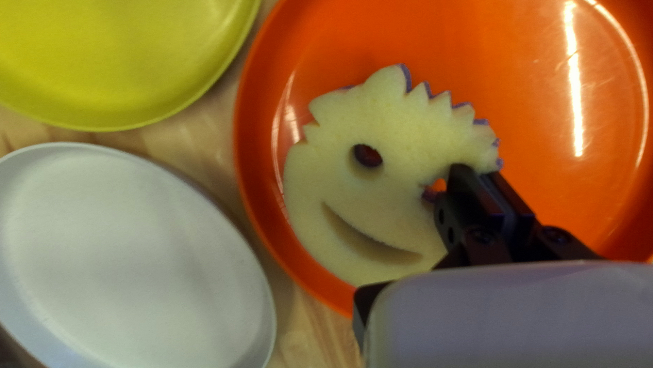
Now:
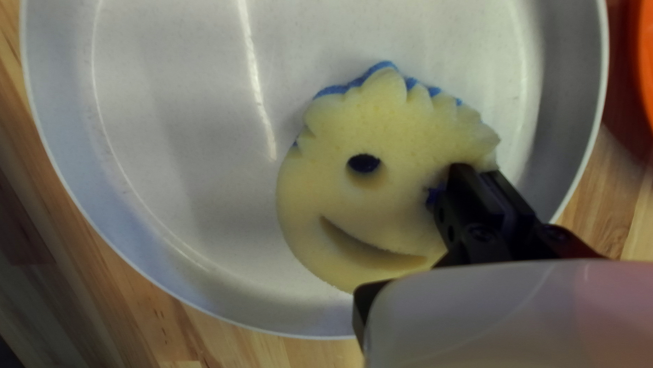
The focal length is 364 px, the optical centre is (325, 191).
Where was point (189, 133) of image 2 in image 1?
[71, 286]
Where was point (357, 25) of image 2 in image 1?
[140, 229]
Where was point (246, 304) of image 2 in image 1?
out of view
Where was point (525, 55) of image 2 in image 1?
[235, 239]
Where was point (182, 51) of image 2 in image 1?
[56, 245]
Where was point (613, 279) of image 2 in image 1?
on the gripper
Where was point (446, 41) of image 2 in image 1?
[190, 234]
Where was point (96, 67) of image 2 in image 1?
[14, 256]
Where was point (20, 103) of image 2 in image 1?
out of view
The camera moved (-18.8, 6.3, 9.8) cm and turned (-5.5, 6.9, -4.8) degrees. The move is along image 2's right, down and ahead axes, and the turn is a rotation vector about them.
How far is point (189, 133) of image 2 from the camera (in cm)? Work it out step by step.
Same point in image 1: (71, 286)
Lens distortion: small
Corrected for the turn = (71, 286) rotated by (5.5, -6.9, 4.8) degrees = (-1, 232)
Shift in x = -1 − 189 = -190 px
Pixels from centre = -1 − 325 = -326 px
Depth = (focal length × move right − pixels from centre × move ahead) / shift = (364 × (-18.8) − (-326) × 9.8) / (-190) = (-6843.2 − (-3194.8)) / (-190) = -3648.4 / (-190) = 19.2 cm
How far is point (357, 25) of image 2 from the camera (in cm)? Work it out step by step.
Same point in image 1: (140, 229)
Lens distortion: small
Corrected for the turn = (140, 229) rotated by (5.5, -6.9, 4.8) degrees = (80, 177)
Shift in x = 80 − 357 = -277 px
Pixels from centre = 80 − 325 = -245 px
Depth = (focal length × move right − pixels from centre × move ahead) / shift = (364 × (-18.8) − (-245) × 9.8) / (-277) = (-6843.2 − (-2401)) / (-277) = -4442.2 / (-277) = 16.0 cm
